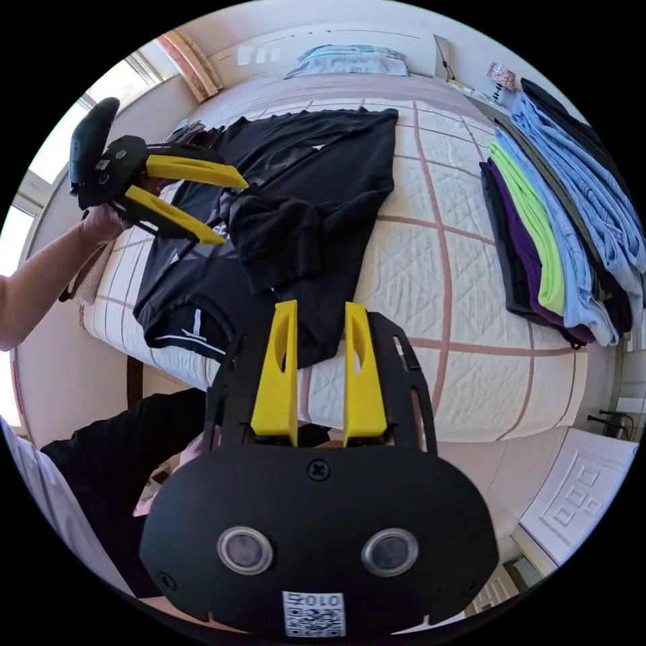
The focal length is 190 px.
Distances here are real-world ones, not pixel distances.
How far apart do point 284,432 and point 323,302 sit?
0.548ft

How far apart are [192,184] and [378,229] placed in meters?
0.447

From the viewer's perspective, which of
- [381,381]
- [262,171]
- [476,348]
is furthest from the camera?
[262,171]

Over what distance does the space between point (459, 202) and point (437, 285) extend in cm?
16.9

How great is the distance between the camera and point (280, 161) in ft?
0.861

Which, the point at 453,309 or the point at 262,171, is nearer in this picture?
the point at 453,309

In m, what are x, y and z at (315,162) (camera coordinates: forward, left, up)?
(0.252, 0.014, 0.289)

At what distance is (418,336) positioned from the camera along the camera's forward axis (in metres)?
0.198

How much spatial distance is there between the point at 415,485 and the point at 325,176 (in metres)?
0.355

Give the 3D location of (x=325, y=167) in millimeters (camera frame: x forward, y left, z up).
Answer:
(248, -3, 269)

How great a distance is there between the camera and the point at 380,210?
226 millimetres

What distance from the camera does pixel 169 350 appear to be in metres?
0.258

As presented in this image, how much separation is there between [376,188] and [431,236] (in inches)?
4.11

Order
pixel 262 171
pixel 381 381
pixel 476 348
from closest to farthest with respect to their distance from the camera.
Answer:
pixel 381 381, pixel 476 348, pixel 262 171

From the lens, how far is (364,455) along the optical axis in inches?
1.87

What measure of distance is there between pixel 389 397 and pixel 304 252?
0.613 feet

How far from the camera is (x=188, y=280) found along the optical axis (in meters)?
0.251

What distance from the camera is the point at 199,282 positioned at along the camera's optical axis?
24.9 centimetres

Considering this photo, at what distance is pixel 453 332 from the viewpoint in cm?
19.1

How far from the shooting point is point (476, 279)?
19.3cm

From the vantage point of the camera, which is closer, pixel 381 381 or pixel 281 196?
pixel 381 381

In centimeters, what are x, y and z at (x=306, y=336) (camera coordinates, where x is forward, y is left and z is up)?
(21.1, 1.9, -0.9)

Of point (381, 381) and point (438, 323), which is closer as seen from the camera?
point (381, 381)
